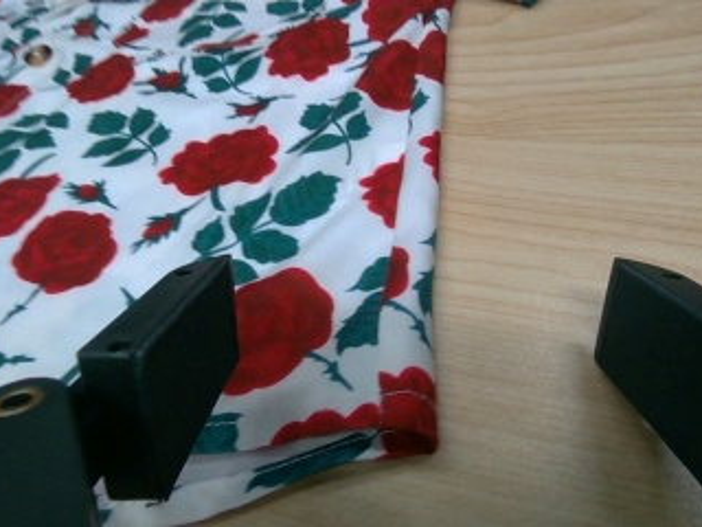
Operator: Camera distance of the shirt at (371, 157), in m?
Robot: about 0.149 m
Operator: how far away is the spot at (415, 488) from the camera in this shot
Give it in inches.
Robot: about 3.7 in
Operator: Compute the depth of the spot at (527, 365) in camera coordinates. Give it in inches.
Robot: about 4.1 in
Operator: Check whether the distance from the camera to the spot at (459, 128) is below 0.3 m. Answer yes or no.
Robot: yes
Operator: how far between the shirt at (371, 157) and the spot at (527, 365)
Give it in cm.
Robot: about 7.9 cm
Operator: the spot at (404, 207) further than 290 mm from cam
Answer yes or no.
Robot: no
